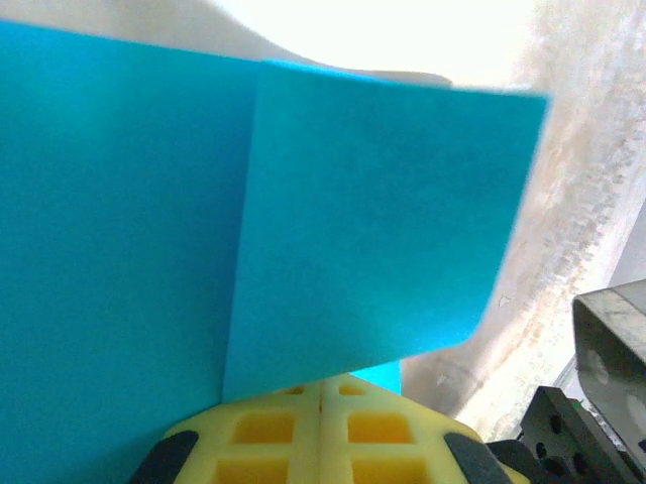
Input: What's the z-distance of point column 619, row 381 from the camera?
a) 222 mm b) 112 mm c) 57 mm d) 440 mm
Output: b
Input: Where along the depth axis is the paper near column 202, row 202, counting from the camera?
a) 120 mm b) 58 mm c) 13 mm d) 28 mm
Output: b
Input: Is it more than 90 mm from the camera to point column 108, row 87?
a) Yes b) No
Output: b
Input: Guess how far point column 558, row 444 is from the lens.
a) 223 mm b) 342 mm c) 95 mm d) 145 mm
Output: d
